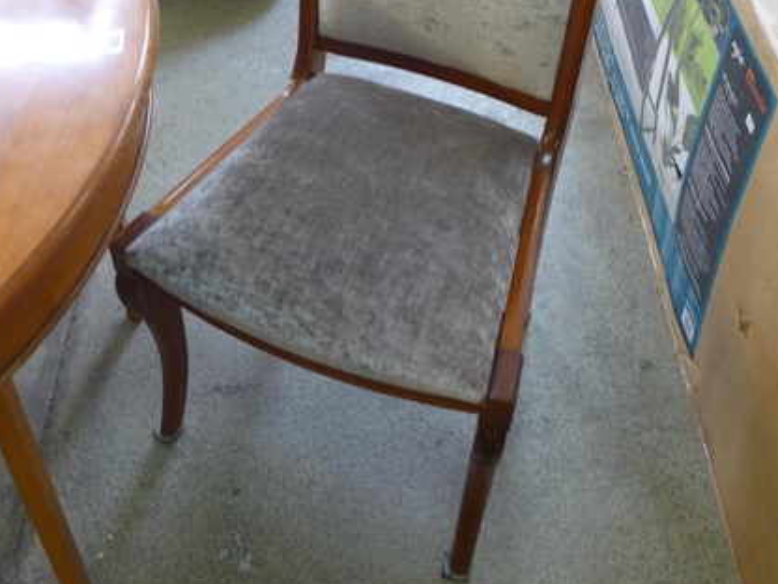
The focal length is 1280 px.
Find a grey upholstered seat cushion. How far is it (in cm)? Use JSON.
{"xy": [358, 234], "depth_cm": 152.3}
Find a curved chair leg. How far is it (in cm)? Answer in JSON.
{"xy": [485, 461], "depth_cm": 146.6}
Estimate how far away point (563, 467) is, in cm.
179.7
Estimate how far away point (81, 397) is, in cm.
187.8
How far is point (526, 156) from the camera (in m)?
1.660
